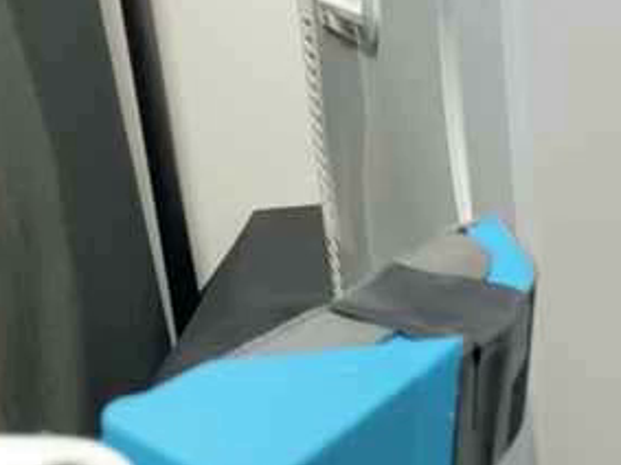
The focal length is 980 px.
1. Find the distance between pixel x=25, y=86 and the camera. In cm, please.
96.1 centimeters
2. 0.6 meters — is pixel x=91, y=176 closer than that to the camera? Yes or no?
no
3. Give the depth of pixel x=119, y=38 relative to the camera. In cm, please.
108.8 centimeters
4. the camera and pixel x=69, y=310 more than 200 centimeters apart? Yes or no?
no
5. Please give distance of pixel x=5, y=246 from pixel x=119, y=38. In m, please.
0.271 meters
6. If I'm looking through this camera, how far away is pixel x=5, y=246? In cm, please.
96.7 centimeters
